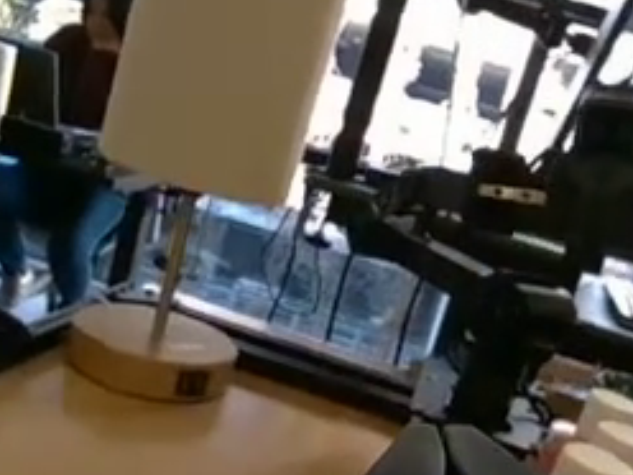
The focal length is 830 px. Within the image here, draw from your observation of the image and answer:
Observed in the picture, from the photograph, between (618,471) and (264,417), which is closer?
(618,471)

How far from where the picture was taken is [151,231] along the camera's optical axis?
2366mm

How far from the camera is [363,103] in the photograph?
127.6cm

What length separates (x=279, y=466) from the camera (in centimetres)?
59.0

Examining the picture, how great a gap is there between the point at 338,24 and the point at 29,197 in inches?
88.20

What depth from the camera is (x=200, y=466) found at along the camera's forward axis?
1.832ft

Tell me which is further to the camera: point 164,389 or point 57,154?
point 57,154

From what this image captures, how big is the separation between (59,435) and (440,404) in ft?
1.141

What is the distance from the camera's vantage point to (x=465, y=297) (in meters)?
0.724

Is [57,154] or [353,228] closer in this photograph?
[353,228]

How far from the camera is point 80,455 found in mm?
530

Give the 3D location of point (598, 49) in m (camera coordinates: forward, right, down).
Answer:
(1.124, 0.382, -0.251)

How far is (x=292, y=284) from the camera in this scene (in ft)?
11.100

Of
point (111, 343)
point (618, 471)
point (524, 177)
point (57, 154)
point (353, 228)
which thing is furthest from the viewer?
point (57, 154)

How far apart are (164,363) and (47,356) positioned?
0.344 ft

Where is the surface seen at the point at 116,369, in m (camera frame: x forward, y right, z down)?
(0.642, -0.155, 0.103)

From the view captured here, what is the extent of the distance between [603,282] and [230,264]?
222.0 cm

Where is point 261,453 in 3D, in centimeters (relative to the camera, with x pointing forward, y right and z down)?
(60.6, -4.1, 16.1)

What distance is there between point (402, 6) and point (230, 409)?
785 mm

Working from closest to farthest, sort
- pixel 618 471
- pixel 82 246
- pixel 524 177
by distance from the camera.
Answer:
pixel 618 471
pixel 524 177
pixel 82 246

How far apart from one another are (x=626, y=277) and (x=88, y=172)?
4.120ft

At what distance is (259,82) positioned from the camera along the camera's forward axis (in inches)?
24.13

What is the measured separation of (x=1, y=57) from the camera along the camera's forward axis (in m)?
2.109
